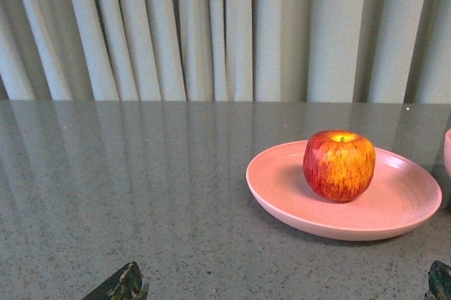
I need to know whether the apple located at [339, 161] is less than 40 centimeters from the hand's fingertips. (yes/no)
Yes.
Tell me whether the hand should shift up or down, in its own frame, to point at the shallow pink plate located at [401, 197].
Down.
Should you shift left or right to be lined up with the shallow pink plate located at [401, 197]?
Right.
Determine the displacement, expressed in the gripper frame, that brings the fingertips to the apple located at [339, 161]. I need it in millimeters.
Right 75 millimeters, then down 63 millimeters, then forward 212 millimeters.
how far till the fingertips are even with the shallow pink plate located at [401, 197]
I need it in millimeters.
227 millimeters.
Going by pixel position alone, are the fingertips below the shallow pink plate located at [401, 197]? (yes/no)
Yes.
